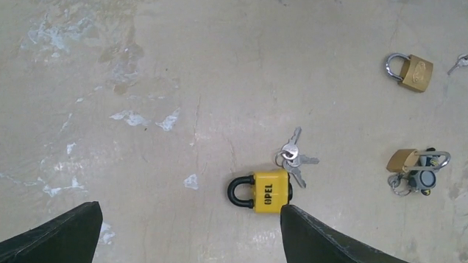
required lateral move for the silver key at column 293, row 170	right
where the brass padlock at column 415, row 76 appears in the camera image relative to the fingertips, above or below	above
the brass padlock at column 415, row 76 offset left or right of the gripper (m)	right 0.256
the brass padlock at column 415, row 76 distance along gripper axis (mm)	237
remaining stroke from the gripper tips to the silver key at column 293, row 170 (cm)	15.0
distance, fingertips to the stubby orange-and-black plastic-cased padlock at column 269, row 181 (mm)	197
